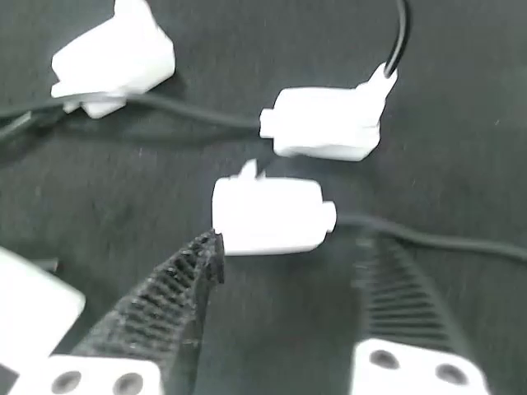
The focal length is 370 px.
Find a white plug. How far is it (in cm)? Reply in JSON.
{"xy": [125, 55], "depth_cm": 16.5}
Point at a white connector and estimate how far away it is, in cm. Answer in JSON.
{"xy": [264, 216], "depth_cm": 16.1}
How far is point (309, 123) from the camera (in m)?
0.18
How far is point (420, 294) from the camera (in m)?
0.09
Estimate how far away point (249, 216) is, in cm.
16.0
